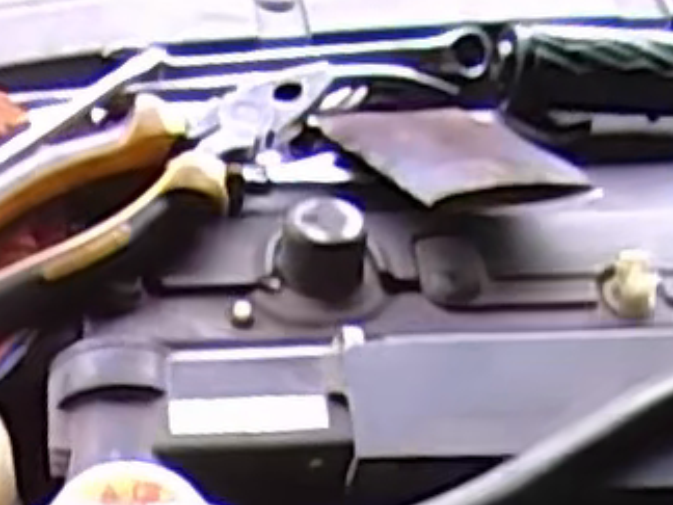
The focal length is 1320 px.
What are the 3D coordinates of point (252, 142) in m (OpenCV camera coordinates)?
(-0.032, -0.041, 0.495)

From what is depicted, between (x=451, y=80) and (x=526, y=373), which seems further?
(x=451, y=80)

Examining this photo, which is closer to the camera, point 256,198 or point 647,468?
point 647,468

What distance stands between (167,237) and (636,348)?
16.0cm

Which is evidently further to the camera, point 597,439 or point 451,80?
point 451,80

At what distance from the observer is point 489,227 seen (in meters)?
0.50

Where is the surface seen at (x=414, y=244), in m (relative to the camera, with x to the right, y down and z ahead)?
(0.028, -0.003, 0.497)

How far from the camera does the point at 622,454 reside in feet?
1.35

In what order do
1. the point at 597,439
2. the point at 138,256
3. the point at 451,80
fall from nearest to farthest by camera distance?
the point at 597,439 → the point at 138,256 → the point at 451,80

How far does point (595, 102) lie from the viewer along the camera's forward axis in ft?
1.90

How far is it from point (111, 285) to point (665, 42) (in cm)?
26.3

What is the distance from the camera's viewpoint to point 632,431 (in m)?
0.42

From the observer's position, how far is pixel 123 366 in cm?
41.6

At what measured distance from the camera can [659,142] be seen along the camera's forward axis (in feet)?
1.98

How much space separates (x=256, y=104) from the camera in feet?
1.63

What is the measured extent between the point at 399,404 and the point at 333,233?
76 millimetres

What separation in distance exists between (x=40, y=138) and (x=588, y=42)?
23.1 cm

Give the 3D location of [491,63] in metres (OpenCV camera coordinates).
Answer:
(0.064, -0.080, 0.571)

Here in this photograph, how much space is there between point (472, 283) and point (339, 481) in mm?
102

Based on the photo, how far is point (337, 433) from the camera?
16.63 inches

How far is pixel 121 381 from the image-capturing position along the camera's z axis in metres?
0.42

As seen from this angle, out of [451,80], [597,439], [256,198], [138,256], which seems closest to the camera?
[597,439]

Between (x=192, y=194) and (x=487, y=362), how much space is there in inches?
4.77
